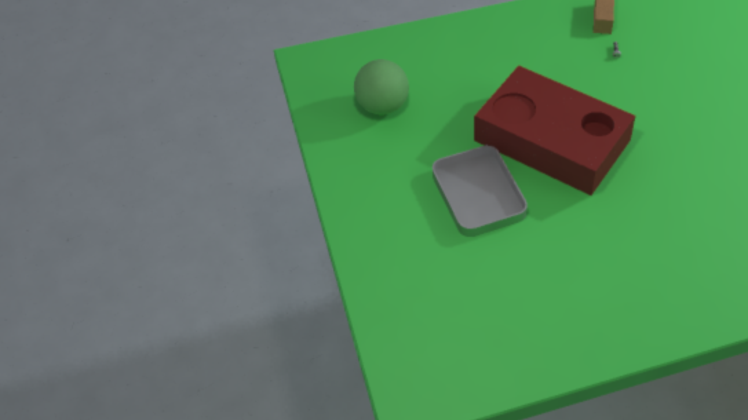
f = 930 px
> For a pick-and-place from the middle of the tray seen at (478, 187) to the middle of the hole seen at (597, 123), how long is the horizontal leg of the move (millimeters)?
approximately 155 millimeters
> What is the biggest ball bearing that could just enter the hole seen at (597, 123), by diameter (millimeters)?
approximately 39 millimeters
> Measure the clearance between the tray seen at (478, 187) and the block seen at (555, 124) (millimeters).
approximately 8 millimeters
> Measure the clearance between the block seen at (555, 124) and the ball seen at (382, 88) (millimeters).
approximately 93 millimeters
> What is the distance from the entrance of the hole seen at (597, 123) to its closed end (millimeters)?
approximately 18 millimeters
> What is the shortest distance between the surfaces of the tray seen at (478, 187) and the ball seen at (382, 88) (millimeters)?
approximately 90 millimeters
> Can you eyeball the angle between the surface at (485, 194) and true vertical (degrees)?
approximately 90°
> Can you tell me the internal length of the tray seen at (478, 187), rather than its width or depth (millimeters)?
approximately 104 millimeters
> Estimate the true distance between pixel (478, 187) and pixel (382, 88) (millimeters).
approximately 165 millimeters
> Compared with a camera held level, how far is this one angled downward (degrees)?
approximately 52°
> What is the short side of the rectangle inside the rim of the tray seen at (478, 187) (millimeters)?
approximately 77 millimeters
